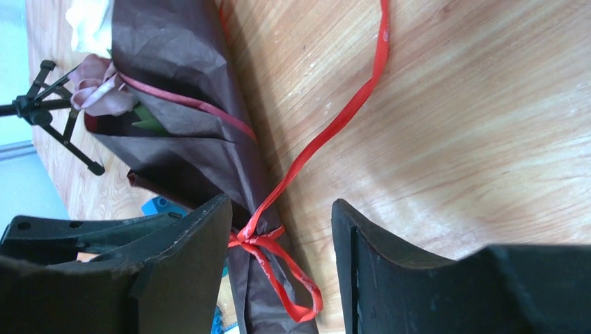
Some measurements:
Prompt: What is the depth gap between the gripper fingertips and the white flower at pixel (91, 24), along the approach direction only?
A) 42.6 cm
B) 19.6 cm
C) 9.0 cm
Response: C

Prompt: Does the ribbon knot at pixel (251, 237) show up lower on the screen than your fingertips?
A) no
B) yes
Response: B

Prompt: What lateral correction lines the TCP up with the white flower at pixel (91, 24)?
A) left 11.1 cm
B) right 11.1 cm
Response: A

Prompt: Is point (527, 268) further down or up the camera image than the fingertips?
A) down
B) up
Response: A

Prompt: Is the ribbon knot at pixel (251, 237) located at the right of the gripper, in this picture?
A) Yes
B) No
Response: B

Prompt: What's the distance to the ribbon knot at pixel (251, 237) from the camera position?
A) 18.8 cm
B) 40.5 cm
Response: A

